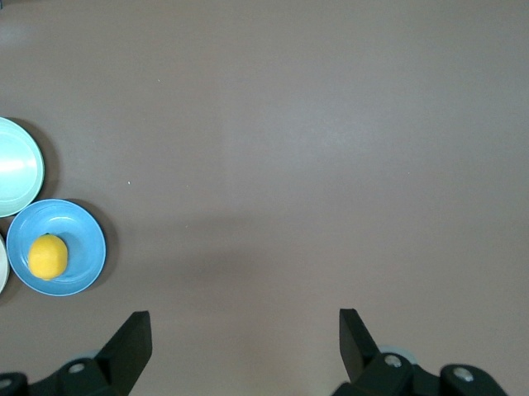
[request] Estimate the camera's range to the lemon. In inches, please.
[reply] 23.4 inches
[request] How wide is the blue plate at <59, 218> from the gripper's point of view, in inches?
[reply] 7.6 inches
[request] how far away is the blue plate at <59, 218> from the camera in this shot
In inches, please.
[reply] 25.2 inches
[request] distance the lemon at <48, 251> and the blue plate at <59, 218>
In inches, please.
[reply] 3.0 inches
